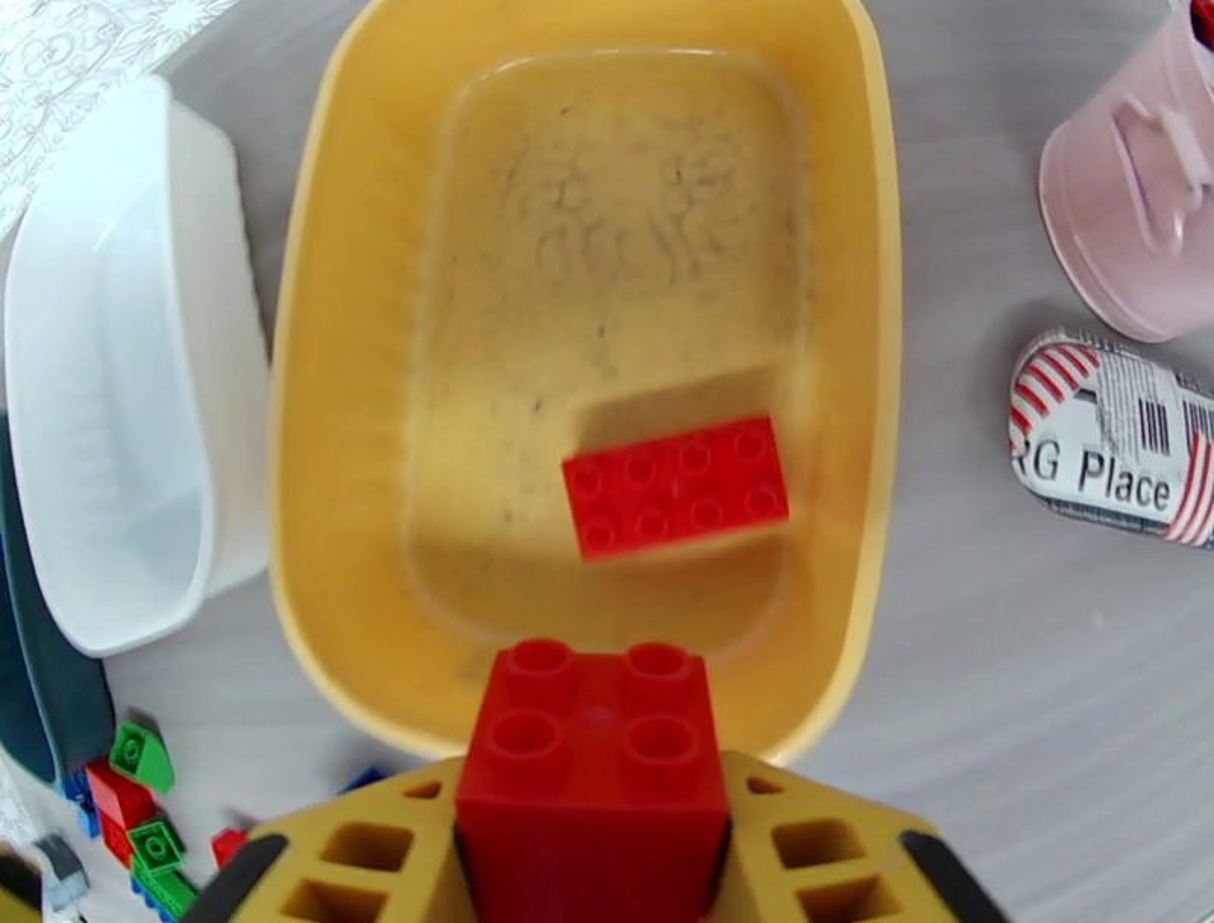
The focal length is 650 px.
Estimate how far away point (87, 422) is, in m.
0.253
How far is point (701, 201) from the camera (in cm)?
19.6
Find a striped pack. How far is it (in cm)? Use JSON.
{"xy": [1116, 441], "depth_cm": 14.3}
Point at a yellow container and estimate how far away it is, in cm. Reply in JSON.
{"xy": [349, 456], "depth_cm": 19.3}
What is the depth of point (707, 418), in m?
0.199
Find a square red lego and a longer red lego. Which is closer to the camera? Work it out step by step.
Square red lego: pixel (592, 752), depth ≈ 7.1 cm
Longer red lego: pixel (676, 486), depth ≈ 17.7 cm
Comparison: 7.1 < 17.7
Answer: square red lego
